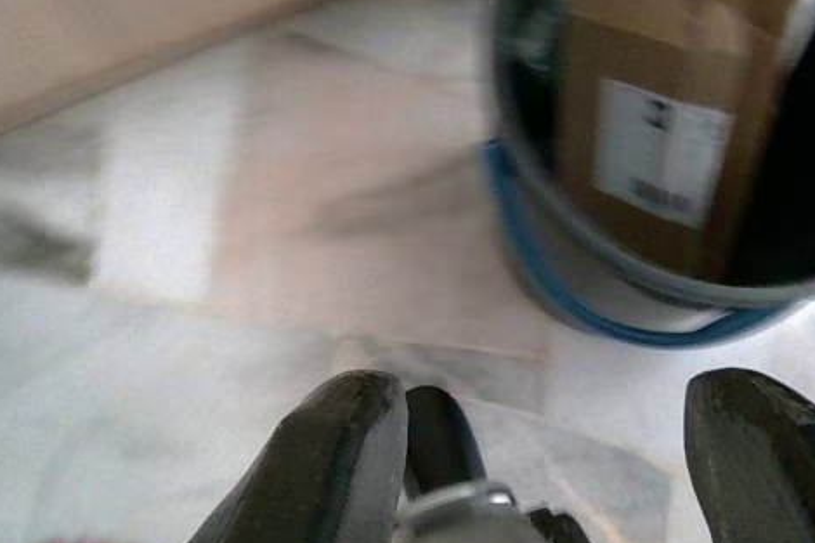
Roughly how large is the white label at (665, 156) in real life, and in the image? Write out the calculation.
Physical span ≈ 9.4 cm
Endpoints: (597, 137), (718, 172)
Span in the image = √((718 - 597)² + (172 - 137)²) = 126 px
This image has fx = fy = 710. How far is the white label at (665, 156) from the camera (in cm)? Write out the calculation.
Distance from the camera = focal length × physical span / span in the image = 710 × 9.4 / 126 = 53.0 cm
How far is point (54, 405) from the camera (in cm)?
60.9
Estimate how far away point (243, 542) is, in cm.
6.2
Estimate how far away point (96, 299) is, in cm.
62.4
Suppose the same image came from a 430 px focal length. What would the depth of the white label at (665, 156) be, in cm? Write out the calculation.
Distance from the camera = focal length × physical span / span in the image = 430 × 9.4 / 126 = 32.1 cm
